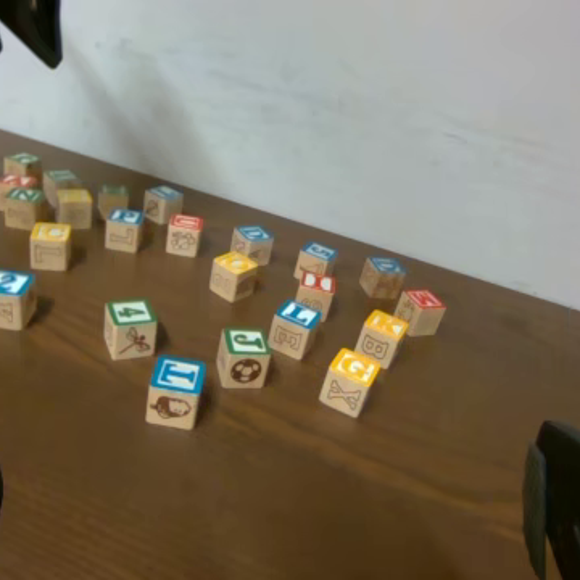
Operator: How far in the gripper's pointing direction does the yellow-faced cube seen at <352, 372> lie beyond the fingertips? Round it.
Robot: 23 cm.
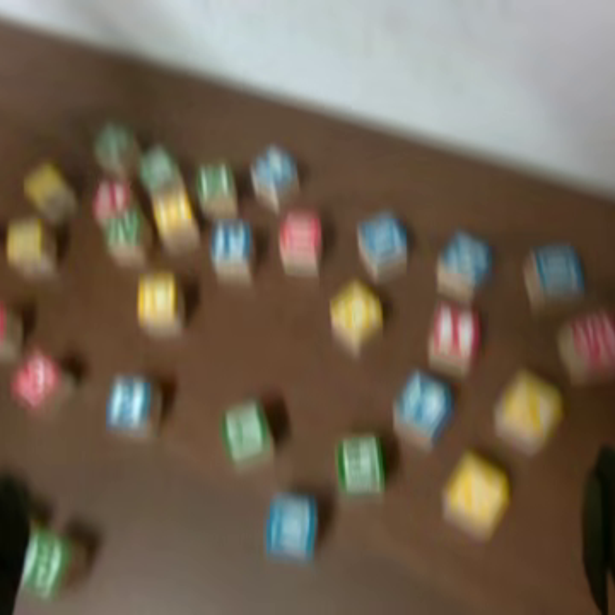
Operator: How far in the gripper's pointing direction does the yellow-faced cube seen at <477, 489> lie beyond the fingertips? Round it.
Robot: 21 cm.
